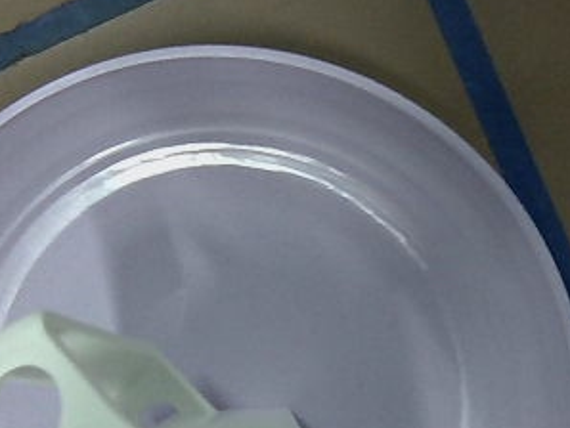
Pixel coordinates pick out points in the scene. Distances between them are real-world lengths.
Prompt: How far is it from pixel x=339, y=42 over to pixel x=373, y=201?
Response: 4.7 cm

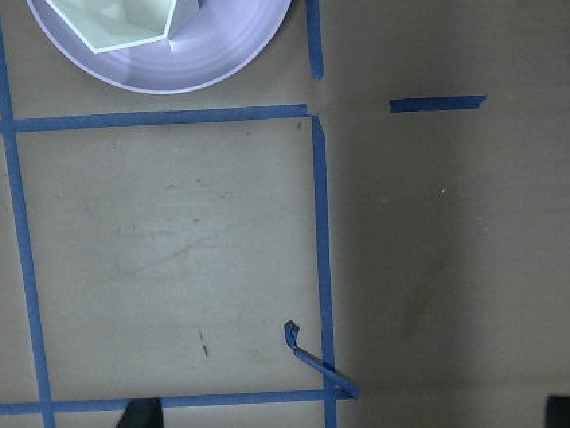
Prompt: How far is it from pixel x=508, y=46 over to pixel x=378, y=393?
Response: 30.1 cm

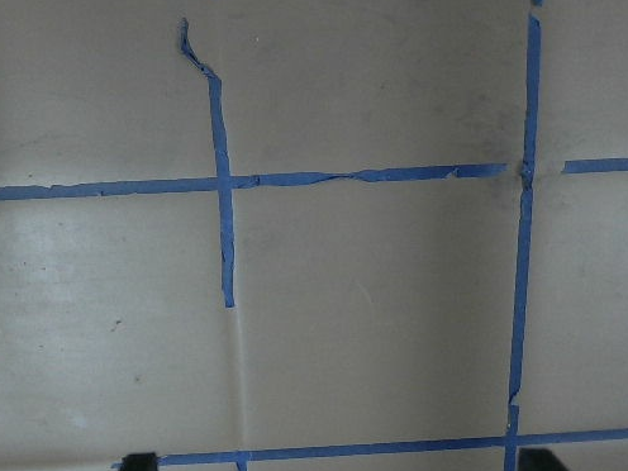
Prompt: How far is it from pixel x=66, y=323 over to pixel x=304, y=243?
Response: 20.4 cm

